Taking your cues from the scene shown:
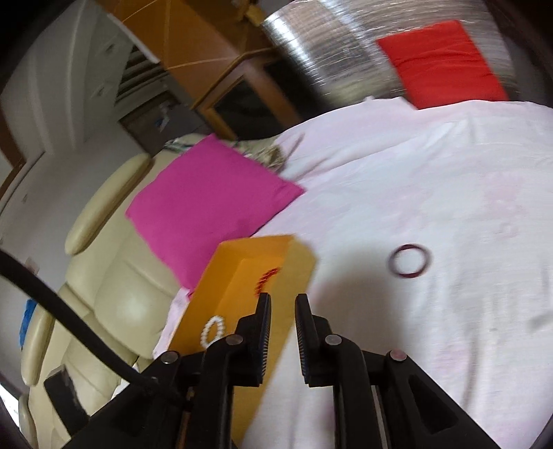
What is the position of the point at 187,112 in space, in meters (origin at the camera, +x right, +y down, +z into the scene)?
(-1.907, -2.708, 3.463)

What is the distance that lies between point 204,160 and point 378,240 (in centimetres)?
48.6

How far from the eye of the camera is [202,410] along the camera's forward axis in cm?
4.2

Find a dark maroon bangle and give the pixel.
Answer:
(410, 259)

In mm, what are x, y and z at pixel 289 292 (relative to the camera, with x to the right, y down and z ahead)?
(11, 60, 261)

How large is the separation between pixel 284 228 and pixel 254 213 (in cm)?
8.7

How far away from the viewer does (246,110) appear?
81.9 centimetres

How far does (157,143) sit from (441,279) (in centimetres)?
487.5

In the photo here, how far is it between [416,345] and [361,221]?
205 mm

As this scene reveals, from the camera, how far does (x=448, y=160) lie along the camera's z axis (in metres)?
0.264

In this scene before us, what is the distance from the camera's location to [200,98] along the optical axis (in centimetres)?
79.5

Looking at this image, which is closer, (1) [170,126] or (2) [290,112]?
(2) [290,112]

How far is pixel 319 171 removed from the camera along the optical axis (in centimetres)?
53.7

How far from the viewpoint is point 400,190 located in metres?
0.302

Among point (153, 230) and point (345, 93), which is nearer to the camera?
point (153, 230)

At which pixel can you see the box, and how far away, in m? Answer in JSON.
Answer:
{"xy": [241, 276], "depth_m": 0.410}

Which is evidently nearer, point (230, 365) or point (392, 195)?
point (230, 365)

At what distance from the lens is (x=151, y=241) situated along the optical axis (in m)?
0.481

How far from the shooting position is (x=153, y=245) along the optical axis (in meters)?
0.480
